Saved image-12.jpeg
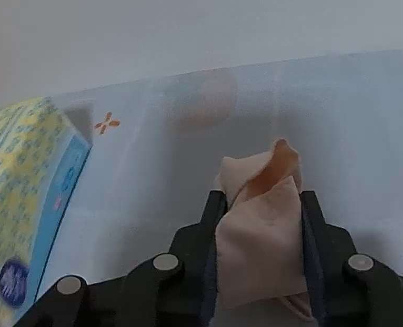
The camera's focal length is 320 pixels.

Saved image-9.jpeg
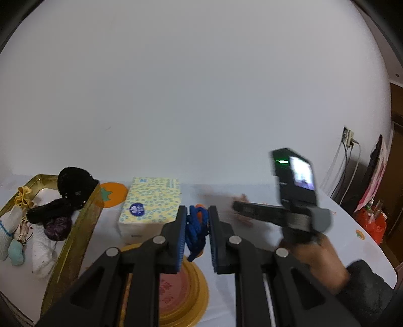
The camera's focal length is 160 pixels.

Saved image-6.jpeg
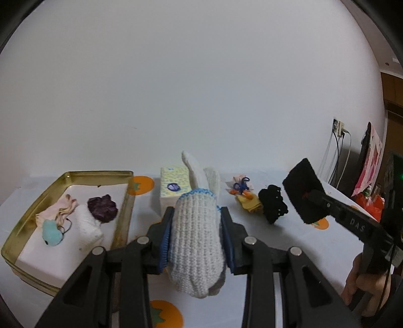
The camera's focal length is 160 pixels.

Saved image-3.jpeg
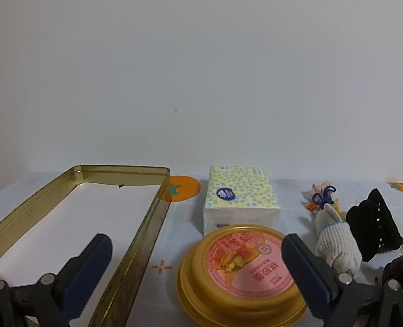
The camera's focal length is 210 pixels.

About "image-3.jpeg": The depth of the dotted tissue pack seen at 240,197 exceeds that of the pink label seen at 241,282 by 4 in.
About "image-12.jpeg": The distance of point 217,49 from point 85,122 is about 4 in.
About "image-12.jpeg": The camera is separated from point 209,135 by 7 in.
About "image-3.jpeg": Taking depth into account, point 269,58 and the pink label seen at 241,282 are 14 in apart.
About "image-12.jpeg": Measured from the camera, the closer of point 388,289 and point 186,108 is point 388,289.
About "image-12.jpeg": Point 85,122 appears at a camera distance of 9 in.
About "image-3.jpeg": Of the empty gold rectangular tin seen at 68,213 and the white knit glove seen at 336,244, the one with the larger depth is the empty gold rectangular tin.
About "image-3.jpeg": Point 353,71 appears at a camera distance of 12 in.
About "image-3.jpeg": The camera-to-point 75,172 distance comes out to 13 in.
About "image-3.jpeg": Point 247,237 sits 7 in from the camera.
